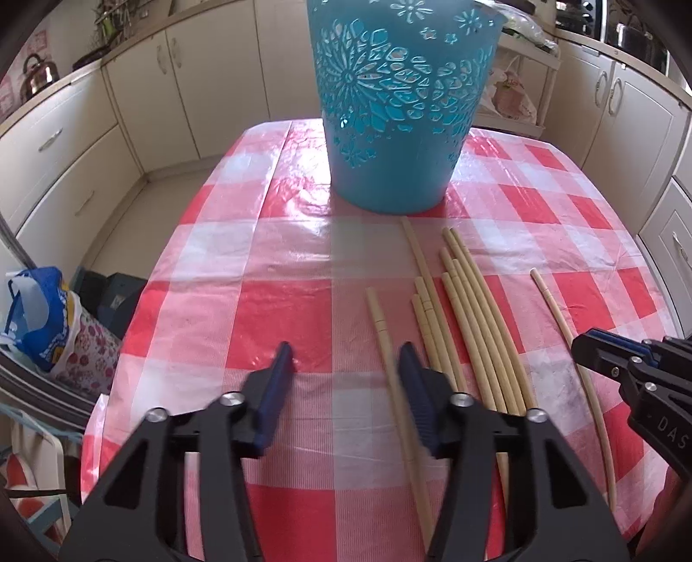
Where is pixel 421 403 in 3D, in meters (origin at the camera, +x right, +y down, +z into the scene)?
(0.027, 0.042, 0.083)

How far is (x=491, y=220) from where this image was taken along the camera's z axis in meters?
0.189

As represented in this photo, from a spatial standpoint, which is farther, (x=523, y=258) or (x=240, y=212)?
(x=240, y=212)

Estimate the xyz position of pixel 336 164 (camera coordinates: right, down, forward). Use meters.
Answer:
(-0.006, -0.085, 0.182)

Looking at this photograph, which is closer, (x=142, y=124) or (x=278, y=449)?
(x=278, y=449)

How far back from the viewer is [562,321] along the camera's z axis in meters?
0.130

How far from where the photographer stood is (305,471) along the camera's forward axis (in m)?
0.094

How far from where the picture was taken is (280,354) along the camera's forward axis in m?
0.110

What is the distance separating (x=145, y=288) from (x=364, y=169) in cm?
17.4

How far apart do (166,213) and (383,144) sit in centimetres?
107.0

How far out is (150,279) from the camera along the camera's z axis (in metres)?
0.154

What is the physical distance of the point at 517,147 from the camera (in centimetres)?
27.4

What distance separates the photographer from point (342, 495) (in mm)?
87

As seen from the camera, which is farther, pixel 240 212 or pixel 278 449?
pixel 240 212

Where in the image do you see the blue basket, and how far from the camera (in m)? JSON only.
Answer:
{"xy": [398, 108], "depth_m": 0.119}

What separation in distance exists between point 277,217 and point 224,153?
1.061 meters

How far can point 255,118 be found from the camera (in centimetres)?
86.7

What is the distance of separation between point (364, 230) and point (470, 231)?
0.081 m
